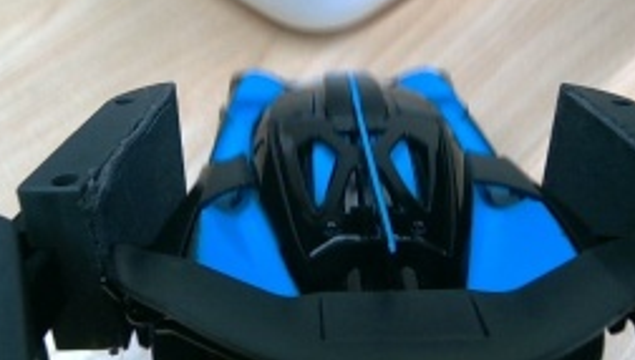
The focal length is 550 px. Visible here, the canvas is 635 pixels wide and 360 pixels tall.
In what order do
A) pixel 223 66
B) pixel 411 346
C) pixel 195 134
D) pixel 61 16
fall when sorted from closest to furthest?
pixel 411 346
pixel 195 134
pixel 223 66
pixel 61 16

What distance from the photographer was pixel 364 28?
0.23m

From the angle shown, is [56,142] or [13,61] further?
[13,61]

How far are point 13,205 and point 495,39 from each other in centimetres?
19.1

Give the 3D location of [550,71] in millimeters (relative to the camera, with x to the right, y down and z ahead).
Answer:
(90, -42, 205)

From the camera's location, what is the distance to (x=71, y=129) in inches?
8.27

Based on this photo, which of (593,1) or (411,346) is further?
(593,1)

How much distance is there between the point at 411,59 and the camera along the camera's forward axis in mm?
216

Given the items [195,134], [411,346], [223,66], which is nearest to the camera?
[411,346]

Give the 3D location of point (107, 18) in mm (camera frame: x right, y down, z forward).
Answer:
(-96, -74, 247)

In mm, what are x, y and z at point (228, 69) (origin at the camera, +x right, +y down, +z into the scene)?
(-36, -45, 221)

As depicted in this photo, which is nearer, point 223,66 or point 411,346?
point 411,346

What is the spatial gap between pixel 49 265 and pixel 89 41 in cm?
19.2

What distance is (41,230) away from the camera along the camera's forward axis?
7.2 cm

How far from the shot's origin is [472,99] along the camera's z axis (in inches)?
7.90

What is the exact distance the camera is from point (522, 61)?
209mm

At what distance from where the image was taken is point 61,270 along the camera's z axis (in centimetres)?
7.5

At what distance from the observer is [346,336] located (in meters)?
0.06

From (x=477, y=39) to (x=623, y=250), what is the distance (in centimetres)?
16.5

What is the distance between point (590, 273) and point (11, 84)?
0.23 m

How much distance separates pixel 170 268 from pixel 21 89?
0.626 feet

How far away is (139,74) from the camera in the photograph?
0.734ft

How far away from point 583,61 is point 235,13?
0.482 feet
